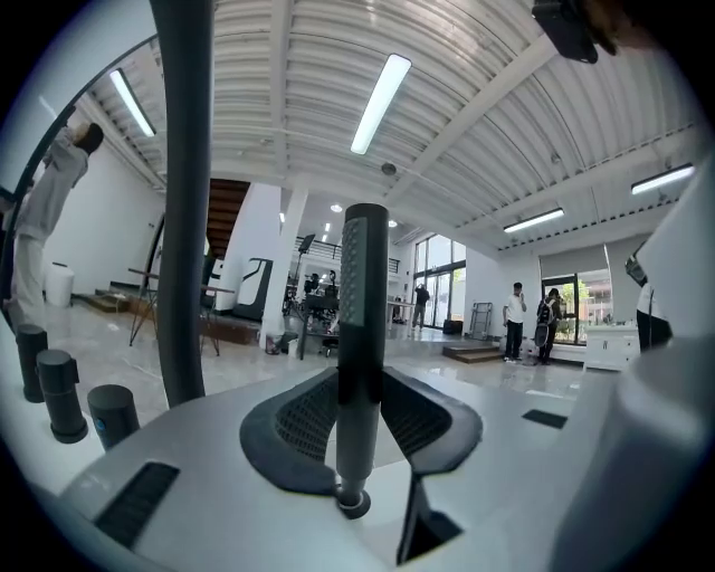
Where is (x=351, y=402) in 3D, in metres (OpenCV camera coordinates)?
(-0.004, 0.073, 0.093)

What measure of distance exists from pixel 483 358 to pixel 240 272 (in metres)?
4.845

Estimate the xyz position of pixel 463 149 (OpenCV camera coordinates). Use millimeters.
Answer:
(1381, -1780, 1630)

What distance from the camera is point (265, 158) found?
221.2 centimetres

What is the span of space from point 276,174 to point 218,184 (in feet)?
4.786

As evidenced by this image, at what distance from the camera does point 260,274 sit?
259.8cm

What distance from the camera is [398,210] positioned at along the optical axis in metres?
3.067

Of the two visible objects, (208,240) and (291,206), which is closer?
(291,206)

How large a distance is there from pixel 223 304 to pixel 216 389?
1.808 m

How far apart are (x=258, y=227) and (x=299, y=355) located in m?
2.567

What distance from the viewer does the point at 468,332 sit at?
4.609 metres

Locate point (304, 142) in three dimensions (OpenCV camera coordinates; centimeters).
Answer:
(-76.1, -206.1, 194.5)

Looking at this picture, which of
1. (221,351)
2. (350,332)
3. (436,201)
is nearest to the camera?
(350,332)

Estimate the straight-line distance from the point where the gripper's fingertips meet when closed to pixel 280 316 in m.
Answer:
2.412

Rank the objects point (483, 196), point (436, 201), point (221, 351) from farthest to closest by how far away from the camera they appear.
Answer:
point (436, 201) > point (483, 196) > point (221, 351)

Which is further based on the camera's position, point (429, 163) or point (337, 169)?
point (337, 169)

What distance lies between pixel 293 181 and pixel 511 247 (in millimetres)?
5589

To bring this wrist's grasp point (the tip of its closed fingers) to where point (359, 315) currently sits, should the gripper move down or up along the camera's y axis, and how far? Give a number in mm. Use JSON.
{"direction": "up", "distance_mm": 36}

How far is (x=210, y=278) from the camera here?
2745 mm

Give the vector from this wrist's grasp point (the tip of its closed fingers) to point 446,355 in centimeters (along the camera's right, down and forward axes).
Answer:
(184.3, 142.2, 301.4)

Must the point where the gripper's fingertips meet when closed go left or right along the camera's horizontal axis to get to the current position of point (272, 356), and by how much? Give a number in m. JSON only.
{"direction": "left", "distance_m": 1.084}

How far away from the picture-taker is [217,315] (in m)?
2.159

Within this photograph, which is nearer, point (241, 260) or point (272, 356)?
point (272, 356)

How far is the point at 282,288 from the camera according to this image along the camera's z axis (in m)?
2.347

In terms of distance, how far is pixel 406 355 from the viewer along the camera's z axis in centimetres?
297.3

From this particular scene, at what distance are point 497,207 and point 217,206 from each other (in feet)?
18.658

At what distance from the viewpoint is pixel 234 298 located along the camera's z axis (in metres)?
2.548
